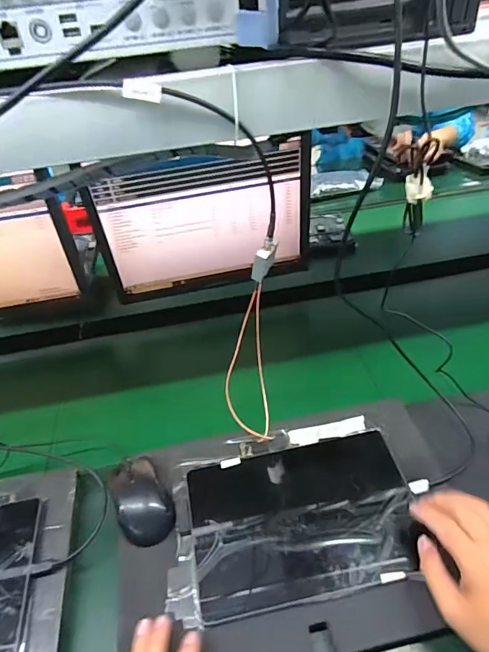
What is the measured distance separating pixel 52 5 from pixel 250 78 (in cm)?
14.6

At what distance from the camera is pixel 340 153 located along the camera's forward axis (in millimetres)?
1311

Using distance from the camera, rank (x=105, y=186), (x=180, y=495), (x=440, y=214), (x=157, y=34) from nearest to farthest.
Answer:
(x=157, y=34) → (x=180, y=495) → (x=105, y=186) → (x=440, y=214)

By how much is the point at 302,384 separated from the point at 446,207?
82.2cm

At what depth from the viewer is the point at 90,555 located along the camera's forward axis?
503 millimetres

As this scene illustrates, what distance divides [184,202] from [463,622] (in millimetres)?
642

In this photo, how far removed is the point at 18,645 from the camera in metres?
0.418

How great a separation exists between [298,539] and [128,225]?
0.525 m

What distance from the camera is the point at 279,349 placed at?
842 mm

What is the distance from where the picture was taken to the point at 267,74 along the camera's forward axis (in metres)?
0.329

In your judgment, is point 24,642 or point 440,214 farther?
point 440,214

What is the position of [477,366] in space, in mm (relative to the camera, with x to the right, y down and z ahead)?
(360, 63, 666)

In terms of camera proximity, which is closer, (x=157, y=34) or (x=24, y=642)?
(x=157, y=34)

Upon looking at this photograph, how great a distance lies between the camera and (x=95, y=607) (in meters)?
0.472

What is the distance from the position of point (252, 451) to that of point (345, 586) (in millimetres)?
182

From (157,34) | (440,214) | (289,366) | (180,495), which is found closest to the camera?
(157,34)

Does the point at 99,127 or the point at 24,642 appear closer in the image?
the point at 99,127

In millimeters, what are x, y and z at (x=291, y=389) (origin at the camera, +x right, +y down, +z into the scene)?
(87, 118, 793)

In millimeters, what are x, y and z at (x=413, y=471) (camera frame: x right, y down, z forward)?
(214, 184, 545)

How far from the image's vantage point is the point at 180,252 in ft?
2.532

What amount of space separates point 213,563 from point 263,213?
0.532m

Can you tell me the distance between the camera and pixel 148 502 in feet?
1.651

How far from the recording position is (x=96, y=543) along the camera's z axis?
0.506 meters
